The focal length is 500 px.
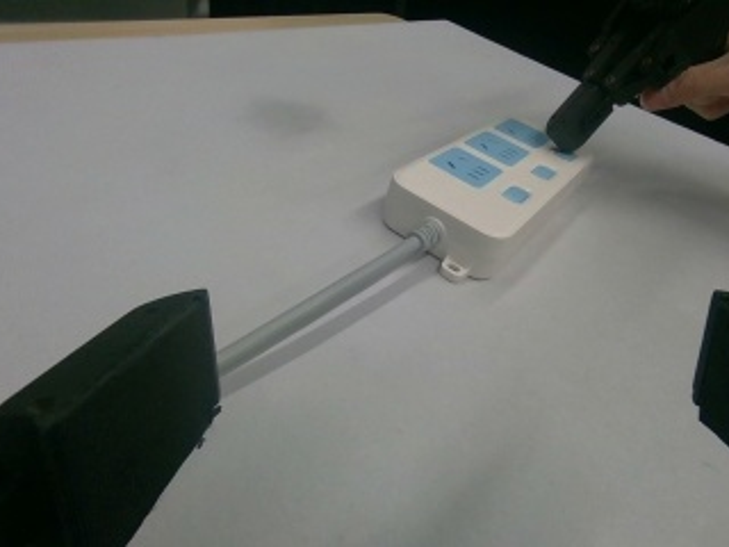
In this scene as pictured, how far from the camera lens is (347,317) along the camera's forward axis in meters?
0.217

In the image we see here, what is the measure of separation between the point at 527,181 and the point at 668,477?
0.553ft

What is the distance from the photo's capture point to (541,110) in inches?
18.02

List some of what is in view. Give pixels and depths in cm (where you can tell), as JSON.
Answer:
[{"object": "cable", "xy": [317, 304]}, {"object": "strip", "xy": [486, 188], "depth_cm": 26.5}]

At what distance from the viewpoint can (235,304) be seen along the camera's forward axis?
214mm

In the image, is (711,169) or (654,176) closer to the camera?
(654,176)

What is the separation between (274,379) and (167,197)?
0.125m

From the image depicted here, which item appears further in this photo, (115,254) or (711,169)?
(711,169)

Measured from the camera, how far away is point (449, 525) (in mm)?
156

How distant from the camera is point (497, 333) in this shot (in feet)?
0.736

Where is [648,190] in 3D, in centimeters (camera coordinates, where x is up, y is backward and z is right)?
(6.6, -37.0, 22.4)

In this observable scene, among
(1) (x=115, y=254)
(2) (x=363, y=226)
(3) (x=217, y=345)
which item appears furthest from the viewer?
(2) (x=363, y=226)

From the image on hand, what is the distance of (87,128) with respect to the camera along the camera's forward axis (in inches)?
11.64

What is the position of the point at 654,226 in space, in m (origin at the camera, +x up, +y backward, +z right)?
(0.033, -0.328, 0.204)

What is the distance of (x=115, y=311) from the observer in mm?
201

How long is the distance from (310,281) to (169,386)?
158 mm

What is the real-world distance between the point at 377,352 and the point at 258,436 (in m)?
0.058

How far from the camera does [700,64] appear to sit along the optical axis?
0.291m
